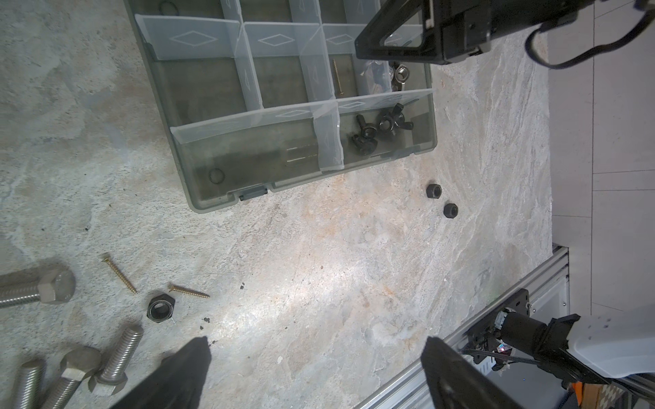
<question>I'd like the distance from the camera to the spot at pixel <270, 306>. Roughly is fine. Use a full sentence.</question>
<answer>The distance from the camera to the spot at pixel <270, 306> is 27cm.</answer>
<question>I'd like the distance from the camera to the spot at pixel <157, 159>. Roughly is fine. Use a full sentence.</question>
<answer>The distance from the camera to the spot at pixel <157, 159> is 21cm.</answer>
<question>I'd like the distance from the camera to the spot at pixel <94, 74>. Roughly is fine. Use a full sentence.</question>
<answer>The distance from the camera to the spot at pixel <94, 74> is 19cm.</answer>
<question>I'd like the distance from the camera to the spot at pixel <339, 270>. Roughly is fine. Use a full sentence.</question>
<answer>The distance from the camera to the spot at pixel <339, 270> is 31cm.</answer>
